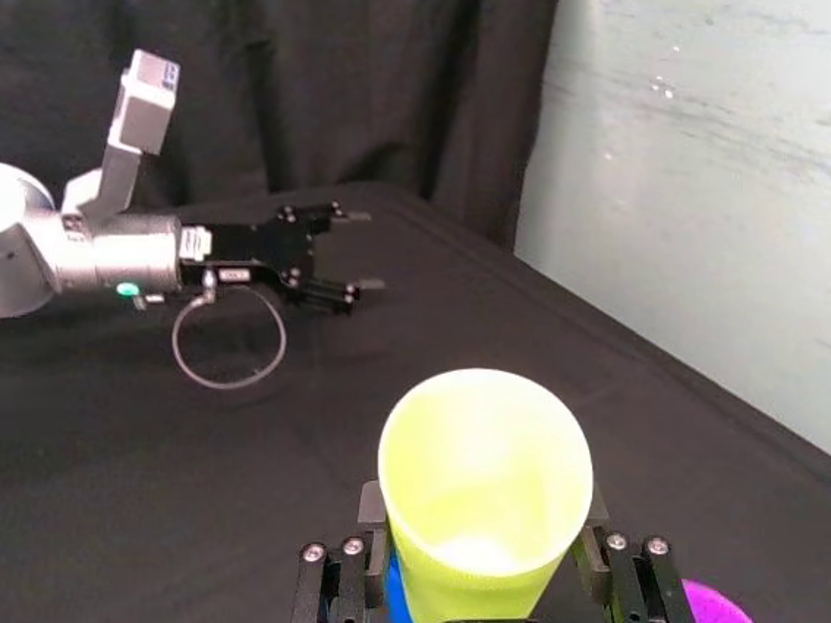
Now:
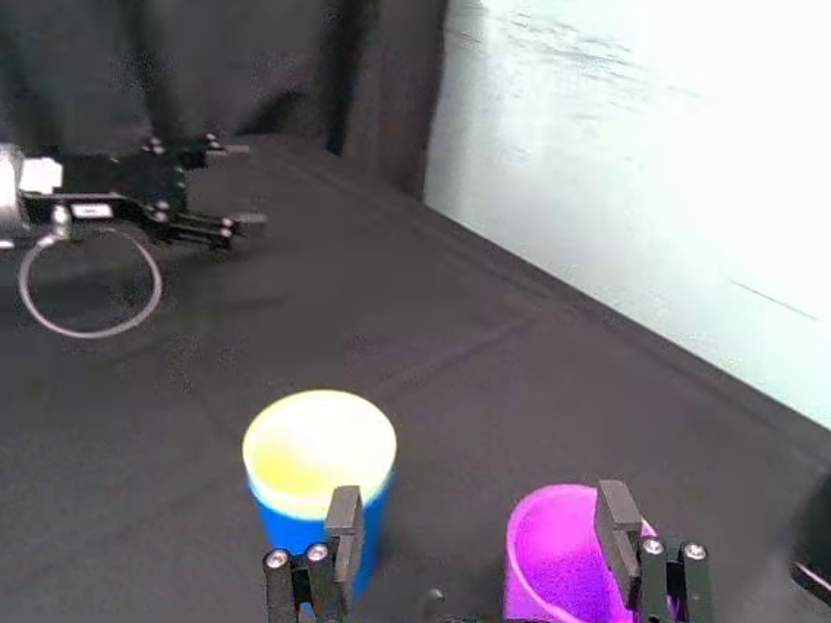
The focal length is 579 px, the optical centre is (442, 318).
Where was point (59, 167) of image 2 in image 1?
[209, 236]
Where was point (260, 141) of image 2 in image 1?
[361, 190]
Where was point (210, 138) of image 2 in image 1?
[334, 206]
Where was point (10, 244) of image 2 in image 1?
[161, 298]
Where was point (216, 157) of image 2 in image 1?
[339, 224]
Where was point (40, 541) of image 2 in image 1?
[183, 575]
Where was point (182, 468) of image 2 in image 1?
[301, 515]
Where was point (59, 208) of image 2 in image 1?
[208, 273]
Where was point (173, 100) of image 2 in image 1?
[286, 151]
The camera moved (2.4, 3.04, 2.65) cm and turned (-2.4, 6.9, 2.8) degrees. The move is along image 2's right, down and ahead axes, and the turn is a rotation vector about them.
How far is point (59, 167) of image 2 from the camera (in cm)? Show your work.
Match in image 1: (209, 236)
Lens distortion: small
Corrected for the turn = (209, 236) rotated by (2.4, -6.9, -2.8) degrees = (117, 219)
Disparity in x = 117 − 59 = 58 px
Pixels from centre = 117 − 442 = -325 px
Depth = (focal length × move right − pixels from centre × move ahead) ÷ disparity = (579 × 2.4 − (-325) × 2.65) ÷ 58 = (1389.6 − (-861.25)) ÷ 58 = 2250.85 ÷ 58 = 38.8 cm
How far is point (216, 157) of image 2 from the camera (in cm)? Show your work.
Match in image 1: (339, 224)
Lens distortion: small
Corrected for the turn = (339, 224) rotated by (2.4, -6.9, -2.8) degrees = (259, 203)
Disparity in y = 203 − 157 = 46 px
Pixels from centre = 203 − 318 = -115 px
Depth = (focal length × move down − pixels from centre × move ahead) ÷ disparity = (579 × 3.04 − (-115) × 2.65) ÷ 46 = (1760.16 − (-304.75)) ÷ 46 = 2064.91 ÷ 46 = 44.9 cm
